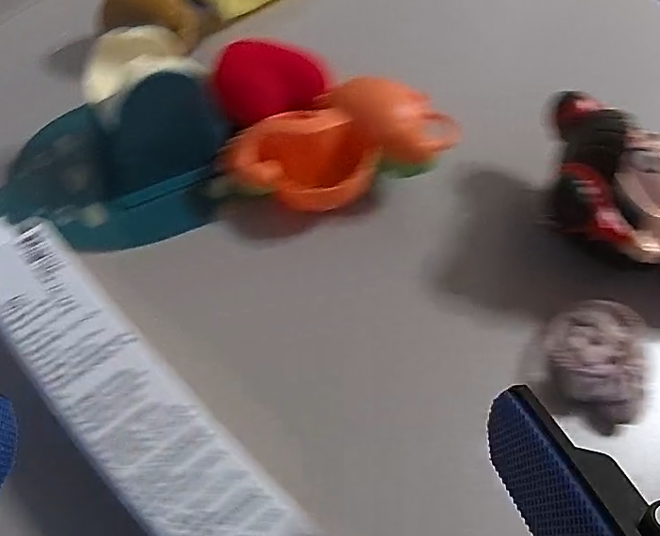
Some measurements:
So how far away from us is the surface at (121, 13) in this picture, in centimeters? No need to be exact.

22 cm

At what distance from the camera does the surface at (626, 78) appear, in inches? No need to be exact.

12 in

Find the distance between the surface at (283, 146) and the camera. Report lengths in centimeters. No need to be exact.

19 cm

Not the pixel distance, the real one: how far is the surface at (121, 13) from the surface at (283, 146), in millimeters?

103 mm

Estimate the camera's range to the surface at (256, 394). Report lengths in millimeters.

163 mm

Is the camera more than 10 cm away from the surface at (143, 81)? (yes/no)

yes

